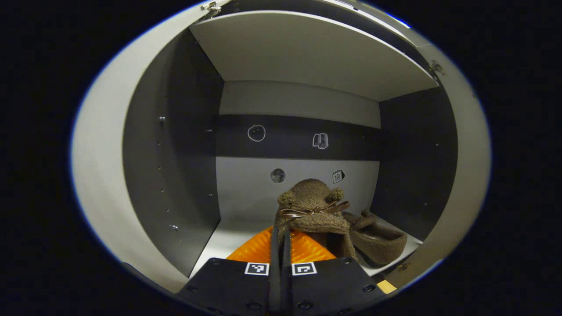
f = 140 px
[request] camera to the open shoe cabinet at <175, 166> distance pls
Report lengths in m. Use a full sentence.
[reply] From the viewpoint of this photo, the open shoe cabinet at <175, 166> is 0.159 m away.
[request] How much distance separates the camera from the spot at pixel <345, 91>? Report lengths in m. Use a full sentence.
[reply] Relative to the camera, the spot at pixel <345, 91> sits at a depth of 0.336 m.
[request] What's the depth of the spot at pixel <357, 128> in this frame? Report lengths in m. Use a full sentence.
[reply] The camera sees the spot at pixel <357, 128> at a depth of 0.358 m.
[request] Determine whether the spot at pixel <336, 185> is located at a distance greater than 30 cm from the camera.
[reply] Yes
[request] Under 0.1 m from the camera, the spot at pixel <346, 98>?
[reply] No
